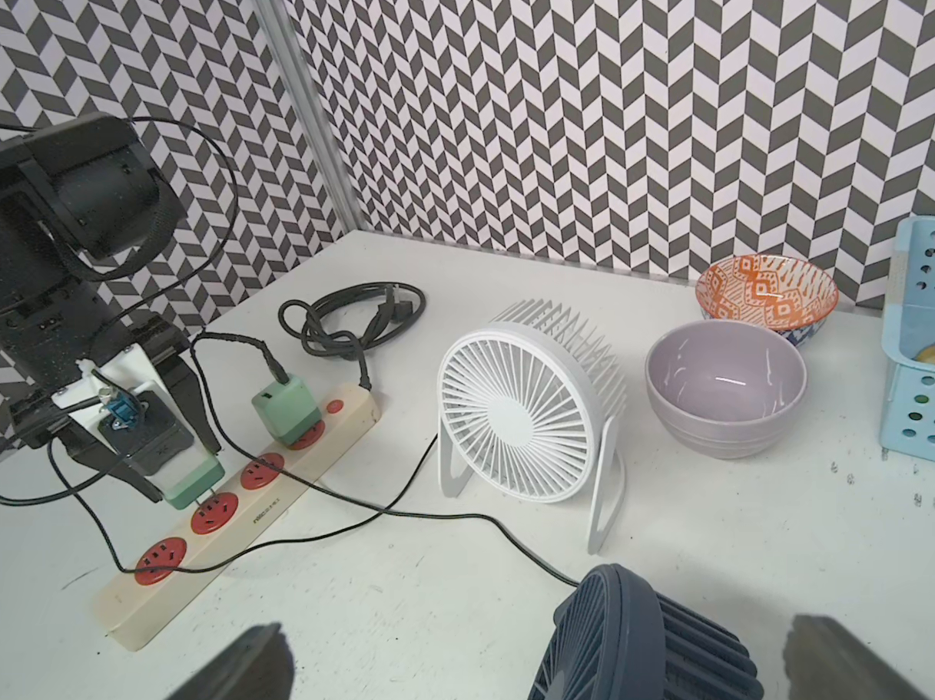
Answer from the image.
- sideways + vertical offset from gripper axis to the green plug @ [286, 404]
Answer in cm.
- Move the gripper 18.9 cm left and 15.6 cm down.
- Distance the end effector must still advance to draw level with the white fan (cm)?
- Close to 21.4 cm.
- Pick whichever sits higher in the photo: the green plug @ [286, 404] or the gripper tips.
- In the photo, the green plug @ [286, 404] appears higher than the gripper tips.
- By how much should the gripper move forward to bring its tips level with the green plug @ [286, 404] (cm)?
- Estimated 31.1 cm.
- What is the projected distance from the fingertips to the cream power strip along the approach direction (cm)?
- Close to 18.6 cm.
